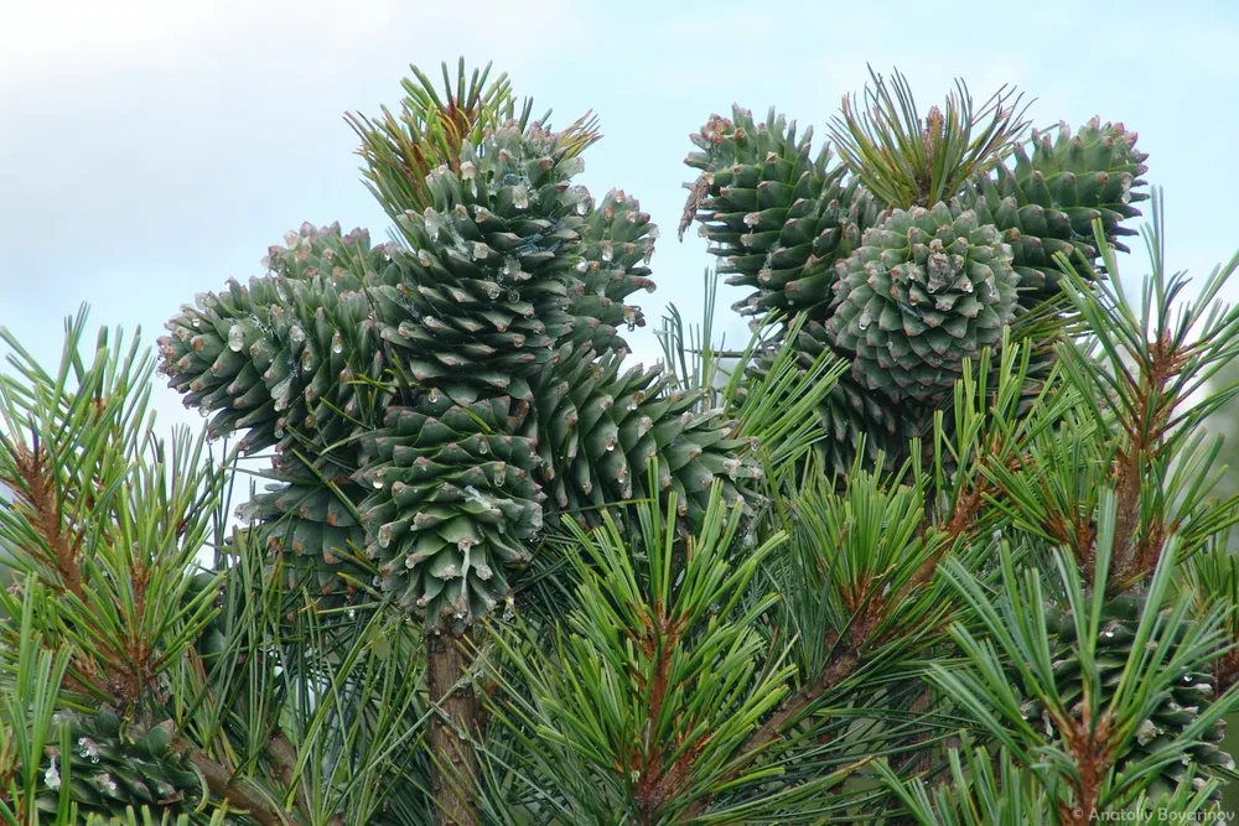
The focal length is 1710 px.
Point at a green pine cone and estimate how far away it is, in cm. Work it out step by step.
Pixel: (490, 265)
Edges: (445, 384), (539, 129)
Size in the image = sqrt((539 - 445)^2 + (384 - 129)^2) = 272 px
True size ≈ 12.3 cm
Distance = focal length * true size / size in the image = 1710 * 12.3 / 272 = 77.3 cm
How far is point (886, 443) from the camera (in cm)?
89.6
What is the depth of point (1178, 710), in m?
0.707
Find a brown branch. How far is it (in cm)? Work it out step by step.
Pixel: (47, 514)
Edges: (20, 445), (83, 601)
Size in the image = sqrt((83 - 20)^2 + (601 - 445)^2) = 168 px
True size ≈ 7.2 cm
Distance = focal length * true size / size in the image = 1710 * 7.2 / 168 = 73.3 cm
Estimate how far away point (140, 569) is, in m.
0.729
